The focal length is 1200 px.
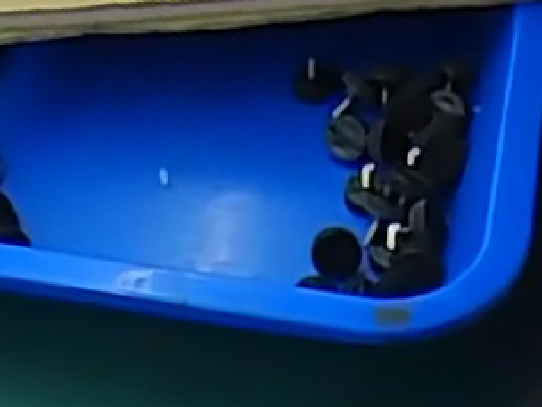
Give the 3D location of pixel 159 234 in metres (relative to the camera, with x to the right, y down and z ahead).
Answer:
(-0.038, 0.010, 0.409)

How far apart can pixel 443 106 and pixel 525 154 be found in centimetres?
5.3

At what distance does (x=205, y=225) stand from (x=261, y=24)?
7.4 cm

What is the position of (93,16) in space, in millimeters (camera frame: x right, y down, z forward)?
(-62, -65, 417)

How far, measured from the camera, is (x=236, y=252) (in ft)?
1.336

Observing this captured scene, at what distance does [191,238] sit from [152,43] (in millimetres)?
72

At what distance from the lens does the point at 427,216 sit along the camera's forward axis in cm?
39.8

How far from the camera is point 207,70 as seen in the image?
1.435 ft

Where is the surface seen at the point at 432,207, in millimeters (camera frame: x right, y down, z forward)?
(53, 1, 402)

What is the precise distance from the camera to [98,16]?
41.7cm

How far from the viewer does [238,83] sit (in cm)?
44.4

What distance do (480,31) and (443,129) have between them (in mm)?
44

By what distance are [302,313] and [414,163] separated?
0.320 feet

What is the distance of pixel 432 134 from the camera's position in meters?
0.414

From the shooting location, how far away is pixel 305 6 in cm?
41.9

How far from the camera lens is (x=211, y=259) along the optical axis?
0.406m

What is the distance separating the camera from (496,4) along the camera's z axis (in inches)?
16.63
